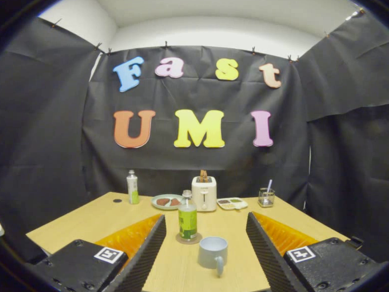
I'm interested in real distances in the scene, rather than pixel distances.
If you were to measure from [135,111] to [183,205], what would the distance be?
88.7 cm

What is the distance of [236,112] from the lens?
1124mm

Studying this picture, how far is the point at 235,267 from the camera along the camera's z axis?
295 mm

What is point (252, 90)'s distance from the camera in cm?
113.6

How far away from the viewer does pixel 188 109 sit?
111.9 cm

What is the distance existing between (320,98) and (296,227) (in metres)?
1.083

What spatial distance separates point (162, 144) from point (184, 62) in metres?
0.794

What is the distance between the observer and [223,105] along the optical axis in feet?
3.710

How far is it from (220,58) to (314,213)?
5.496 feet

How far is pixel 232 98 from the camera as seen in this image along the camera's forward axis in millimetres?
1138

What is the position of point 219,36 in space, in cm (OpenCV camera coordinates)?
(21.1, -121.8, 118.3)

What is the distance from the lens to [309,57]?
896 mm

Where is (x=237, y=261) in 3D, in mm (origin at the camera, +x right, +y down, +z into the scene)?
(113, 373, 323)

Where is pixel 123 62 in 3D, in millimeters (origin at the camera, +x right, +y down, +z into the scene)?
(-639, -837, 1111)

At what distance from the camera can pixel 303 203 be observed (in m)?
1.047

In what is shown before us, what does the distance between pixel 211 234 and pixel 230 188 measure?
59.1cm

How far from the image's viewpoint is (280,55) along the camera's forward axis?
117.2 cm

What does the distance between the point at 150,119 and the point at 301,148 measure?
3.919 feet
